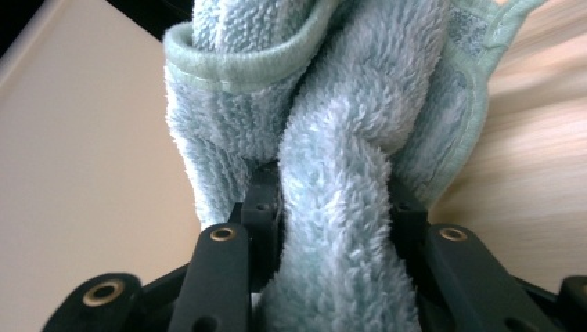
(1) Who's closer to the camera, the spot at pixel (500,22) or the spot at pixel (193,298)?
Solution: the spot at pixel (193,298)
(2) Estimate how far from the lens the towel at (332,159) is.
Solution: 69 millimeters
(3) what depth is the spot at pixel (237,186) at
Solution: 89 millimeters
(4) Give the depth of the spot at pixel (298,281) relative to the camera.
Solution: 65 millimeters
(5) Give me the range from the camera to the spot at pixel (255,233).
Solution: 73 millimeters
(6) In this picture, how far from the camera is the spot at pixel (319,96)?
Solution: 77 millimeters
